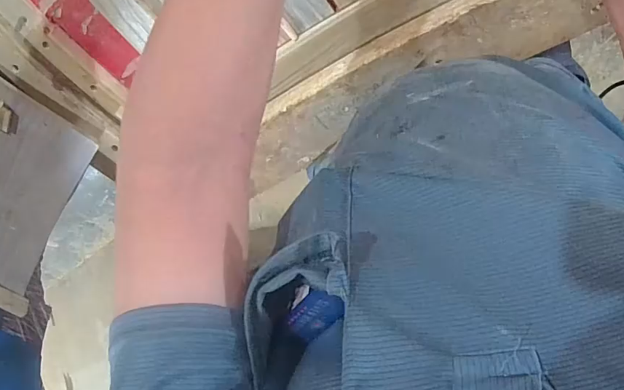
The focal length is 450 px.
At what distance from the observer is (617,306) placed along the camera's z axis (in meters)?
0.15

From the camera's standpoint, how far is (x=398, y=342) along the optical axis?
0.18m

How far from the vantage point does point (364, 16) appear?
1.377 feet

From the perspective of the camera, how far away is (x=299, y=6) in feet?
1.39

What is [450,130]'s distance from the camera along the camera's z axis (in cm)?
25.4

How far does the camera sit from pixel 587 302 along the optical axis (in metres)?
0.16
